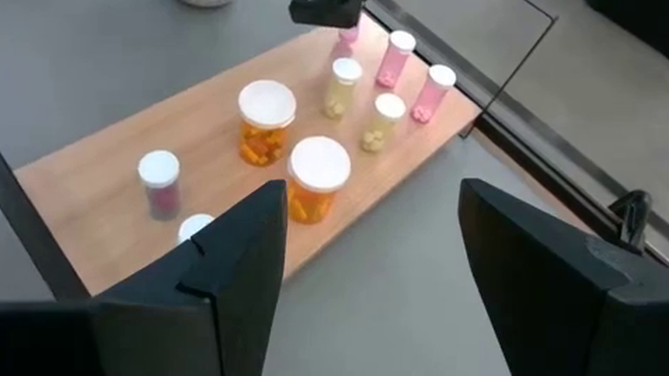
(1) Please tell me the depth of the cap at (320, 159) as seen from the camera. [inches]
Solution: 13.2 in
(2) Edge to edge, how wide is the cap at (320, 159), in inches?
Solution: 1.8 in
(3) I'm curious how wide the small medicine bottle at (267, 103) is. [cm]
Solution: 3.6 cm
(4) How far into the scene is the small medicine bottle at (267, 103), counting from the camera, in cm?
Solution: 35.4 cm
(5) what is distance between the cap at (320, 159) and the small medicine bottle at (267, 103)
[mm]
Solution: 62 mm
